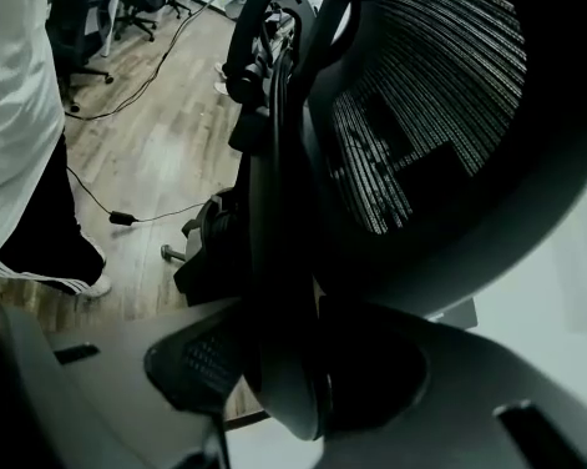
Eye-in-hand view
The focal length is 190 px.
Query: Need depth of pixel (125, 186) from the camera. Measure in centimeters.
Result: 75.2 cm
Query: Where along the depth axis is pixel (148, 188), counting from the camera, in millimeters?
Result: 838 mm
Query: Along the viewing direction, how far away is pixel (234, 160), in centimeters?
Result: 127.3 cm
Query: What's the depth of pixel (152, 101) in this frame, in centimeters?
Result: 93.5 cm
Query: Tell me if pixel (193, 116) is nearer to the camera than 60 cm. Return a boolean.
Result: false
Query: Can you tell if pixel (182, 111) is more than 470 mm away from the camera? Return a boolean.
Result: true
